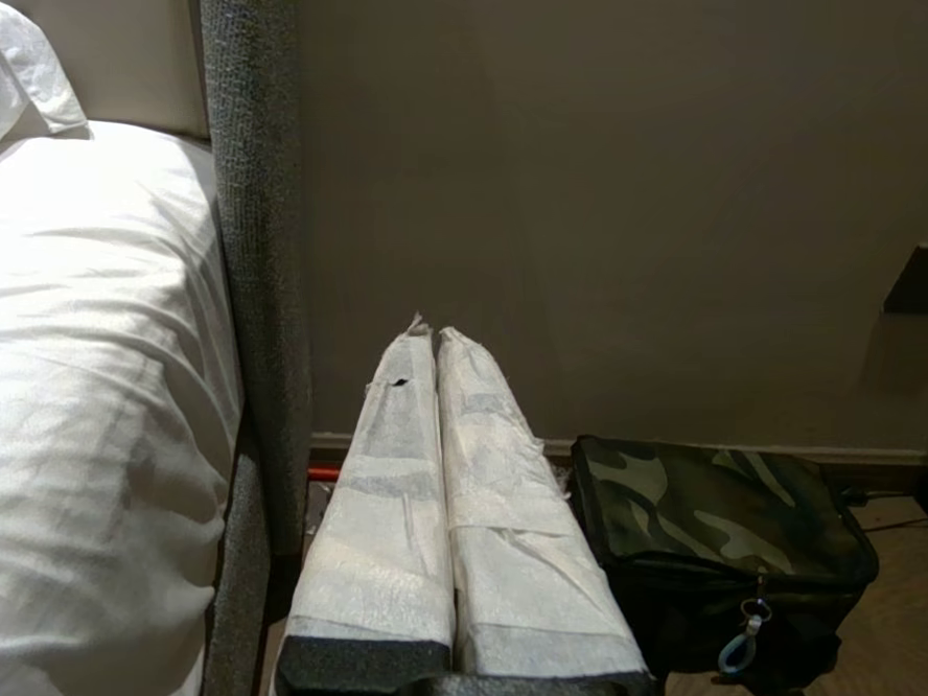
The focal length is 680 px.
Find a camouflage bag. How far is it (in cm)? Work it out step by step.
Location: (727, 541)
Endpoints: (710, 670), (730, 449)
Span in the image = √((730 − 710)² + (670 − 449)²) = 222 px
True span ≈ 26.5 cm
Depth = focal length × true span ÷ span in the image = 680 × 26.5 ÷ 222 = 81.2 cm
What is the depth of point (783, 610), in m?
0.727
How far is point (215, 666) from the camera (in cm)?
50.7
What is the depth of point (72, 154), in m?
0.503
